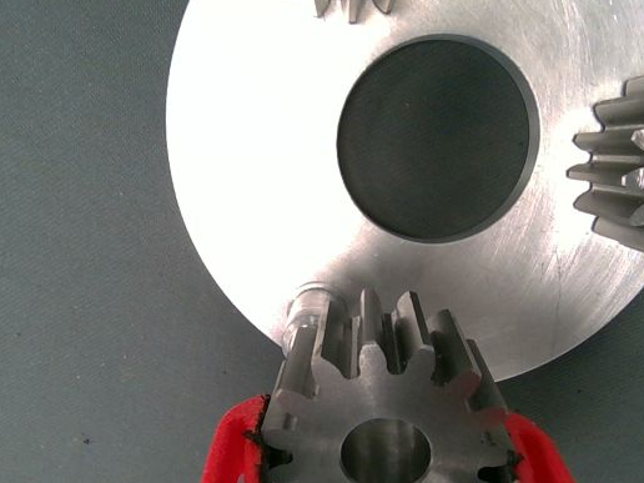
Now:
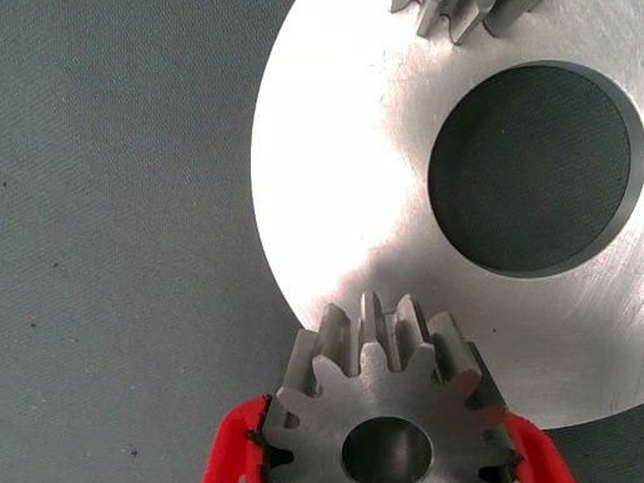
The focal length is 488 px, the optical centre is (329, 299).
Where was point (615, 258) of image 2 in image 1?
[521, 219]
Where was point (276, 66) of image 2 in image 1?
[182, 54]
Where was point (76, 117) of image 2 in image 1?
out of view
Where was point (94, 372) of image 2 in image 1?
[39, 364]
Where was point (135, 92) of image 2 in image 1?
[52, 88]
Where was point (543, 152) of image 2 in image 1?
[447, 123]
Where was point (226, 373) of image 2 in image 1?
[167, 356]
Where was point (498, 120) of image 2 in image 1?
[401, 94]
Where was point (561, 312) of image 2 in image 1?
[475, 273]
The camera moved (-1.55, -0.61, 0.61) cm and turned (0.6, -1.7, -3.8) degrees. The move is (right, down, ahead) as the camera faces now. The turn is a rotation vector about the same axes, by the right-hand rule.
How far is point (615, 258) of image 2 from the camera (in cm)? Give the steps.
In image 1: (521, 219)
Lens distortion: small
Without the rotation = (521, 219) rotated by (-0.6, 1.7, 3.8) degrees = (542, 237)
Shift in x = 542 - 615 = -73 px
Pixels from centre = 542 - 329 = 213 px
Depth = (focal length × move right - pixels from centre × move ahead) / shift = (488 × (-1.55) - 213 × 0.61) / (-73) = (-756.4 - 129.93) / (-73) = -886.33 / (-73) = 12.1 cm
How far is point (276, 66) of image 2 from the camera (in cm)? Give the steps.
In image 1: (182, 54)
Lens distortion: small
Without the rotation = (182, 54) rotated by (-0.6, 1.7, 3.8) degrees = (214, 54)
Shift in x = 214 - 276 = -62 px
Pixels from centre = 214 - 329 = -115 px
Depth = (focal length × move right - pixels from centre × move ahead) / shift = (488 × (-1.55) - (-115) × 0.61) / (-62) = (-756.4 - (-70.15)) / (-62) = -686.25 / (-62) = 11.1 cm
